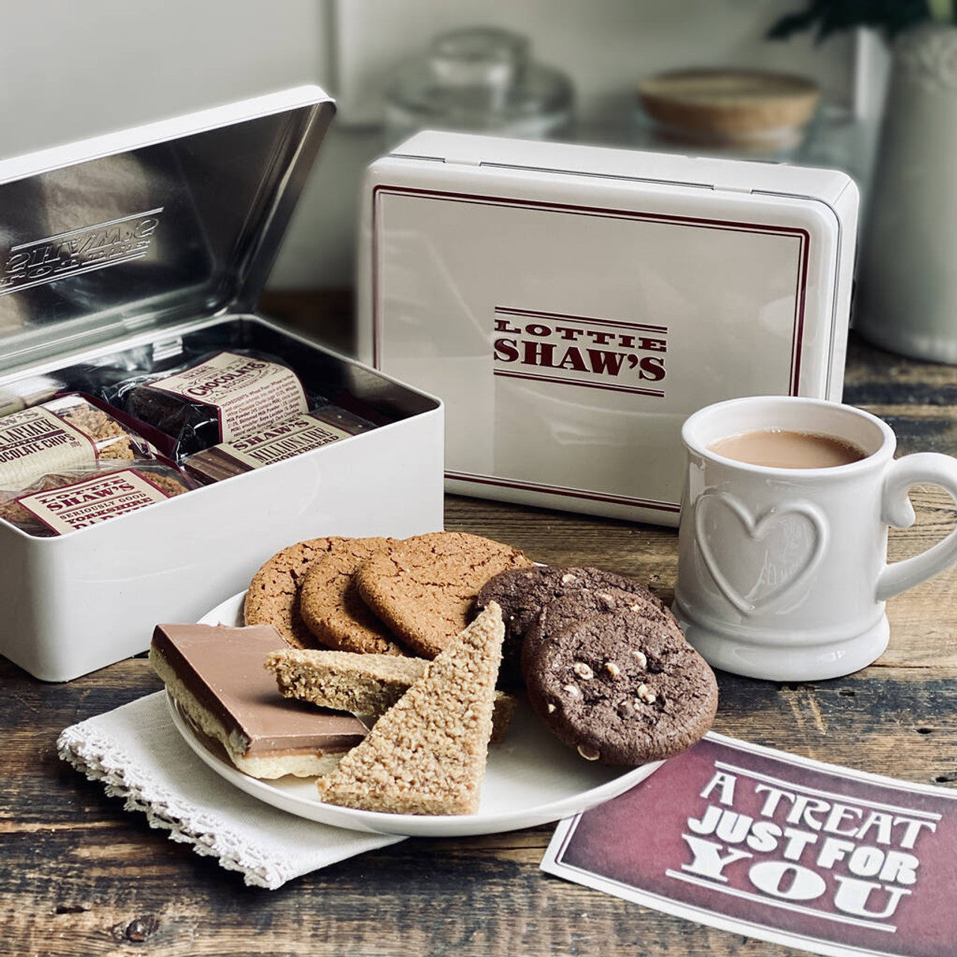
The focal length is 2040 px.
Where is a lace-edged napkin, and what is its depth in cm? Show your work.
Position in the image: (200, 797)
Edges: (71, 725), (332, 863)
Size in pixels = sqrt((332 - 71)**2 + (863 - 725)**2) = 295 px
True size ~ 11.5 cm
Distance = focal length * true size / size in pixels = 2040 * 11.5 / 295 = 79.5 cm
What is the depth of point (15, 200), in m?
0.908
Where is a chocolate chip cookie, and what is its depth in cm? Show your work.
Position in the image: (539, 594)
Edges: (475, 611), (623, 575)
Size in pixels = sqrt((623 - 475)**2 + (611 - 575)**2) = 152 px
True size ~ 6.4 cm
Distance = focal length * true size / size in pixels = 2040 * 6.4 / 152 = 85.9 cm
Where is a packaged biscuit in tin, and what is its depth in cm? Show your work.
Position in the image: (212, 399)
Edges: (109, 401), (320, 397)
Size in pixels = sqrt((320 - 109)**2 + (401 - 397)**2) = 211 px
True size ~ 10.5 cm
Distance = focal length * true size / size in pixels = 2040 * 10.5 / 211 = 101.5 cm
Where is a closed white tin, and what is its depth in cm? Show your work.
Position in the image: (597, 304)
Edges: (359, 312), (849, 297)
Size in pixels = sqrt((849 - 359)**2 + (312 - 297)**2) = 490 px
True size ~ 23.7 cm
Distance = focal length * true size / size in pixels = 2040 * 23.7 / 490 = 98.7 cm
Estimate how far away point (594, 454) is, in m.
1.014
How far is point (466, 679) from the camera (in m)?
0.802
